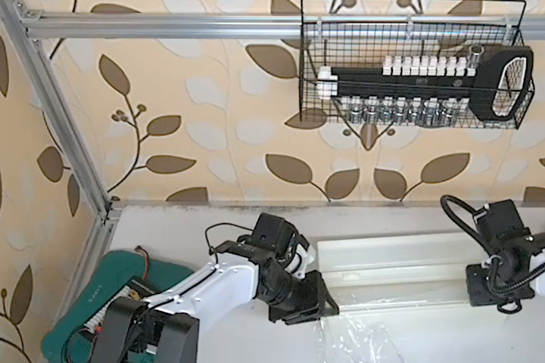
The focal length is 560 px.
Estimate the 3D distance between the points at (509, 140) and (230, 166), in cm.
58.3
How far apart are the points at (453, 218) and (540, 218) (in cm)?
46.4
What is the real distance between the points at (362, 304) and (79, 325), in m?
0.491
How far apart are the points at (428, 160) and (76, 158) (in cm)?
73.2
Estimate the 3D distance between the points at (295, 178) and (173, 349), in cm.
72.6
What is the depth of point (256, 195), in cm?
125.2
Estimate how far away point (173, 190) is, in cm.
125.3
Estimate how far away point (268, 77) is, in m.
1.023
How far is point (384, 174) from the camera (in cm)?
120.1
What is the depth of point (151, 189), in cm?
123.8
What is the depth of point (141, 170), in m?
1.194
